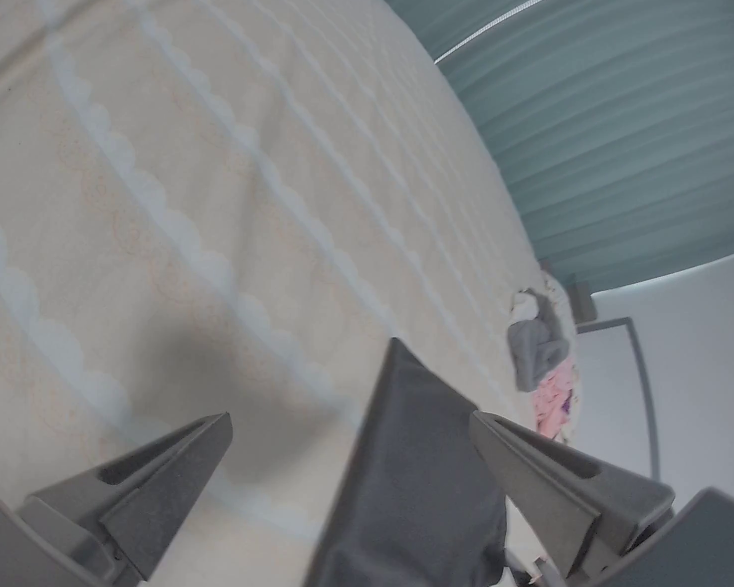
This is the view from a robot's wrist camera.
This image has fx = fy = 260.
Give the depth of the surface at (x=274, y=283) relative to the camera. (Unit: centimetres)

14.5 cm

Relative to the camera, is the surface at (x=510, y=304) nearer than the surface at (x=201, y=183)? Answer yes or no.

no

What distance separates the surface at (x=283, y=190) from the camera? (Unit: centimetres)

16.3 cm

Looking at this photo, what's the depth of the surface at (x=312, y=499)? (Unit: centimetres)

12.7 cm

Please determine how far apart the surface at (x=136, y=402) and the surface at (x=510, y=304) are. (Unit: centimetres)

59.9 cm

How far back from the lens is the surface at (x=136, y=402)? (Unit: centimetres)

8.0 cm

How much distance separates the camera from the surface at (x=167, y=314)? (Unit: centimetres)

9.9 cm

